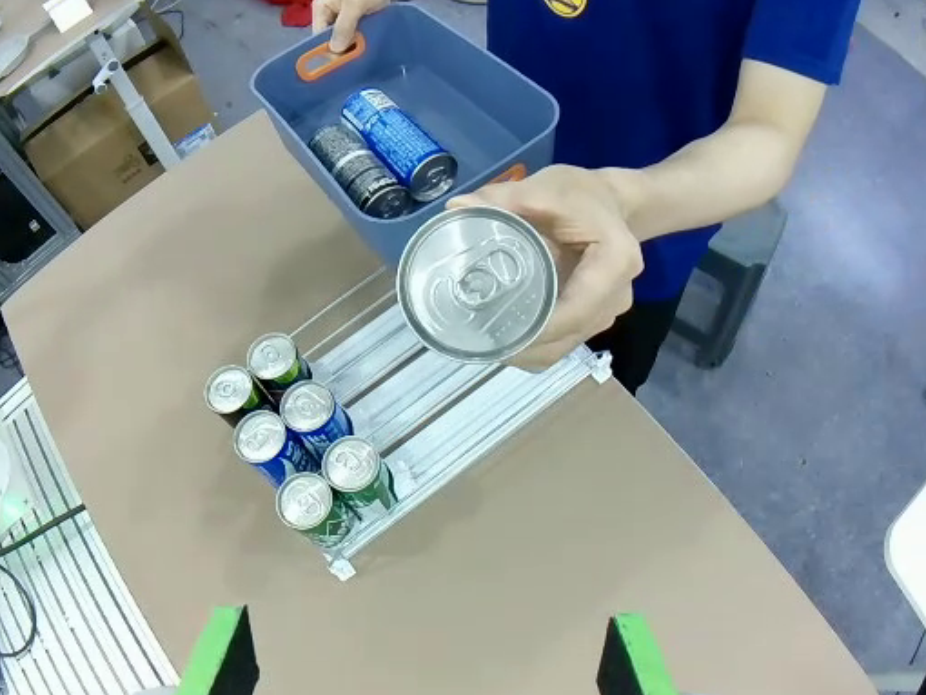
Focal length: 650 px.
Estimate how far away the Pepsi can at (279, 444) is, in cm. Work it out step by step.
Real span ≈ 4.7 cm
Edge pixels: (256, 467), (293, 432)
Span in pixels = √((293 - 256)² + (467 - 432)²) = 51 px
Depth = focal length × real span / span in pixels = 650 × 4.7 / 51 = 59.9 cm
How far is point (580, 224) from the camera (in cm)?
34.0
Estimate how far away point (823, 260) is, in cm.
170.9
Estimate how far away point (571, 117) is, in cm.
63.9
